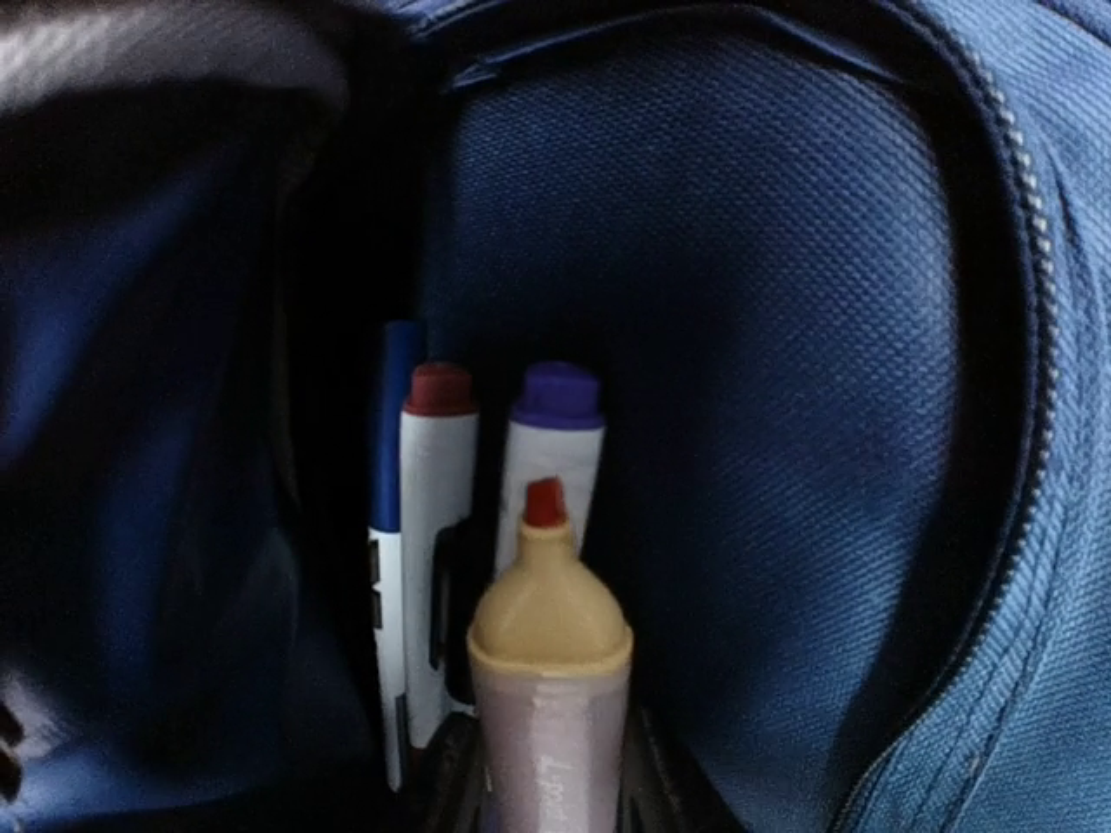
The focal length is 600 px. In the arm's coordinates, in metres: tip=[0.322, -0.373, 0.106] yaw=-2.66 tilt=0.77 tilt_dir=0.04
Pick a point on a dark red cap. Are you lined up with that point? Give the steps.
Dark red cap: pixel (545, 511)
Where the gripper would land if it went straight down: (554, 734)
Error right in the image ≈ 0.008 m
Error up in the image ≈ 0.045 m
Image right, in the arm's axes = (cos(yaw), sin(yaw)) = (cos(-2.66), sin(-2.66)) = (-0.886, -0.463)
Image up, in the arm's axes = (-sin(yaw), cos(yaw)) = (0.463, -0.886)
Move = error right × image right + error up × image up = 0.008 × (-0.886, -0.463) + 0.045 × (0.463, -0.886) = (0.014, -0.044) m
Goal = tip + move = (0.322, -0.373) + (0.014, -0.044) = (0.336, -0.417) m
Distance to move = √(0.014² + (-0.044)²) = 0.046 m
Lined up (within 0.02 m)? 0.046 ≥ 0.02, so no
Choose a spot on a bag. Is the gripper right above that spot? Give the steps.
Bag: pixel (811, 224)
Where the gripper would land if it went straight down: (554, 734)
Error right in the image ≈ 0.039 m
Error up in the image ≈ 0.078 m
Image right, in the arm's axes = (cos(yaw), sin(yaw)) = (cos(-2.66), sin(-2.66)) = (-0.886, -0.463)
Image up, in the arm's axes = (-sin(yaw), cos(yaw)) = (0.463, -0.886)
Move = error right × image right + error up × image up = 0.039 × (-0.886, -0.463) + 0.078 × (0.463, -0.886) = (0.002, -0.087) m
Goal = tip + move = (0.322, -0.373) + (0.002, -0.087) = (0.324, -0.460) m
Distance to move = √(0.002² + (-0.087)²) = 0.087 m
Lined up (within 0.02 m)? 0.087 ≥ 0.02, so no
